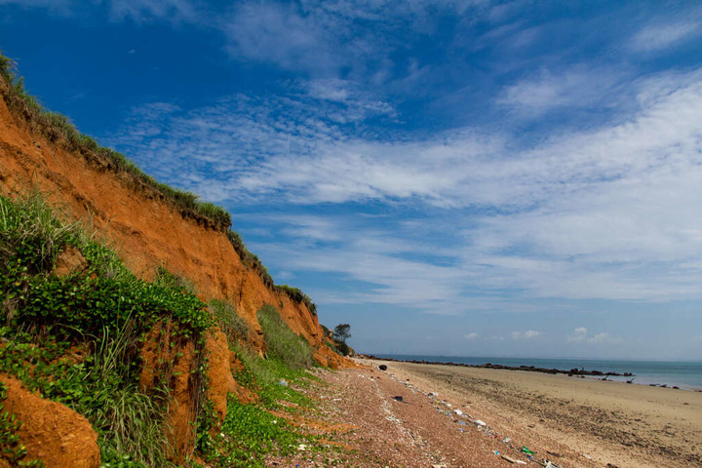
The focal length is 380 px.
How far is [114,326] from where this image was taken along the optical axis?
514cm

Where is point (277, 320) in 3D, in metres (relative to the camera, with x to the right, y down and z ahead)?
(-4.49, 5.26, 23.39)

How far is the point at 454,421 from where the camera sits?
44.0ft

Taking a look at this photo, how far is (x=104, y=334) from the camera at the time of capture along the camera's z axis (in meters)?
5.00

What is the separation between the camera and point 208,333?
6336 millimetres

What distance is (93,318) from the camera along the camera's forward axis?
5.12 m

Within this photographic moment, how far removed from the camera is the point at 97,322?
513 cm

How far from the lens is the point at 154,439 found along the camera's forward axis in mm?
4836

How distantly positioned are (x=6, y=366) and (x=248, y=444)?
149 inches

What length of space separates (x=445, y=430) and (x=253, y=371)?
583 centimetres

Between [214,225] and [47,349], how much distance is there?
13.6 meters

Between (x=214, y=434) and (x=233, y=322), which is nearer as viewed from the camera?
(x=214, y=434)

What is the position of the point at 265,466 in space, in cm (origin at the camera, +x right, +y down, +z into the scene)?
(-133, 364, 600)

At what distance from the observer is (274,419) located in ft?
27.1

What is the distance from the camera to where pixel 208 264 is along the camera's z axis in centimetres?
1623

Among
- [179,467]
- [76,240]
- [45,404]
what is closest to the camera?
[45,404]

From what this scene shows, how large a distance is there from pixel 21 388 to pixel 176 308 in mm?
1935

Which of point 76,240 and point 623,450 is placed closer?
point 76,240

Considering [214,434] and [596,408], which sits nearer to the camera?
[214,434]

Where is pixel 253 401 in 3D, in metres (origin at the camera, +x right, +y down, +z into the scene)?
(-2.33, 3.97, 9.12)

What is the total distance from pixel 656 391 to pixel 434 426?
33699 millimetres

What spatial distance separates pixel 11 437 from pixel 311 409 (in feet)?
26.8

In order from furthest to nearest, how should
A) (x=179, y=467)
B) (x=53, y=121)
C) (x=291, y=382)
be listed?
1. (x=291, y=382)
2. (x=53, y=121)
3. (x=179, y=467)
